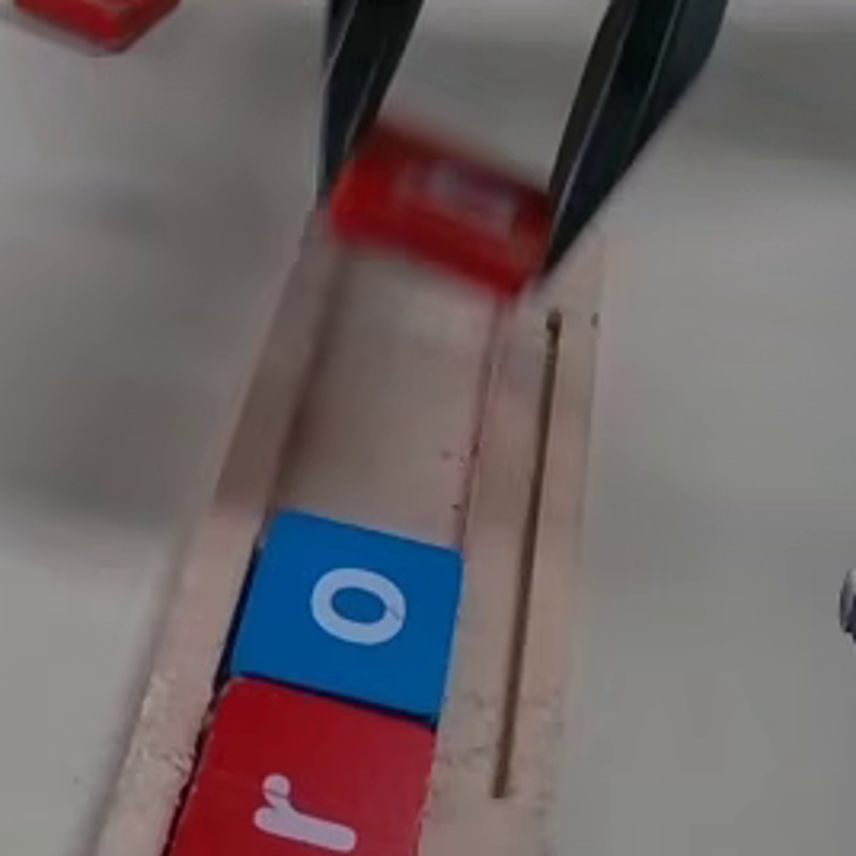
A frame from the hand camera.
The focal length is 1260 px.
Q: Is a gripper opening of 40 mm too small to fit around the blue block at <349, 614>? Reply YES or NO.
A: NO
Q: Which horizontal direction should the red block at <298, 819> be moved so that it is in the centre of the image, not off to one side?
A: right
Q: To head to the blue block at <349, 614>, should the red block at <298, 819> move down or up in the image?
A: up
